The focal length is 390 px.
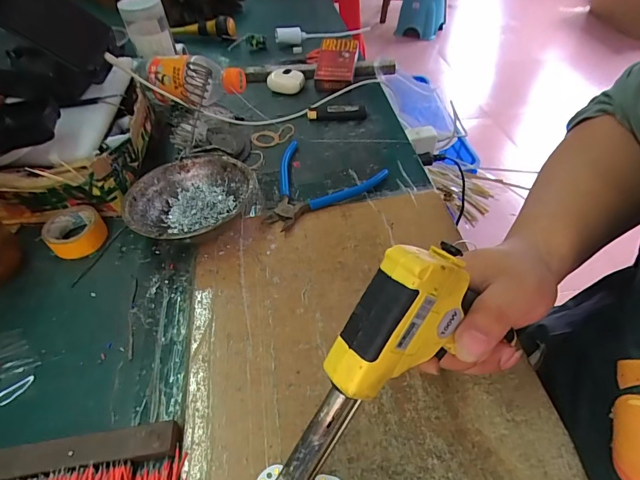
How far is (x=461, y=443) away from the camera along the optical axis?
260 mm

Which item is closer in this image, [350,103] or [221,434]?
[221,434]

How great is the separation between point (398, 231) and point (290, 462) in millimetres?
241

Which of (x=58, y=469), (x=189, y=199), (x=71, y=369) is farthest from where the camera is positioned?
(x=189, y=199)

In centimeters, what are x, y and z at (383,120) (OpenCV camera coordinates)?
(8.9, -16.7, 53.7)

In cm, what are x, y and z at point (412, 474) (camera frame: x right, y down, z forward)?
(6.0, 15.1, 24.9)

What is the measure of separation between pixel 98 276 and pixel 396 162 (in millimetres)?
346

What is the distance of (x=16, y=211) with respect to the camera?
407 millimetres

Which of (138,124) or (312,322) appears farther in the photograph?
(138,124)

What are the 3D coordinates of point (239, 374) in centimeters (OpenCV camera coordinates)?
(-6.2, 10.4, 29.6)

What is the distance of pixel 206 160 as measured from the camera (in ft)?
1.402

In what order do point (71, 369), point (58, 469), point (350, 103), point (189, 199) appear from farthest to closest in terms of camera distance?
point (350, 103) → point (189, 199) → point (71, 369) → point (58, 469)

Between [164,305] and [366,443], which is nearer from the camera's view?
[366,443]

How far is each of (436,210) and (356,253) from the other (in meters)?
0.102

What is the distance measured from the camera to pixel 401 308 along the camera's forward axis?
0.191 meters

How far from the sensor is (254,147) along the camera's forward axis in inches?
19.47

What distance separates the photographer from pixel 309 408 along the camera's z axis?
0.279 meters

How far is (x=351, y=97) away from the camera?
55.2 centimetres

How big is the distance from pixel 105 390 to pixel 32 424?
51mm

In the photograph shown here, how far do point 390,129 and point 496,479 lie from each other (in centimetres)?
40.6

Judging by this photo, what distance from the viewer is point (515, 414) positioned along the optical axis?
27.1 centimetres

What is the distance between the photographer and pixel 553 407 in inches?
10.72

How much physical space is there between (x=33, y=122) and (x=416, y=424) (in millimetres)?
442
